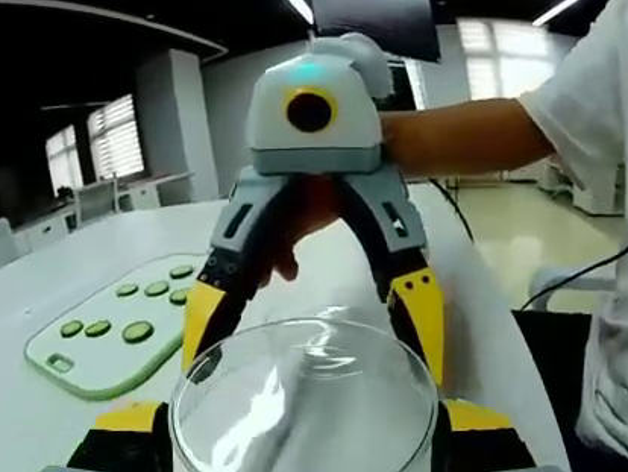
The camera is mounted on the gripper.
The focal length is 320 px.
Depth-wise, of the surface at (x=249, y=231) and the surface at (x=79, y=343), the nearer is the surface at (x=249, y=231).
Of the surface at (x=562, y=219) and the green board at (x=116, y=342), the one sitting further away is the surface at (x=562, y=219).
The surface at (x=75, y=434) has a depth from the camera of 0.137 meters.
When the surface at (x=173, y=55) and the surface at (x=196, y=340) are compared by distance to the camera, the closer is the surface at (x=196, y=340).
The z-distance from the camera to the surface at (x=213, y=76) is 4.846 meters.
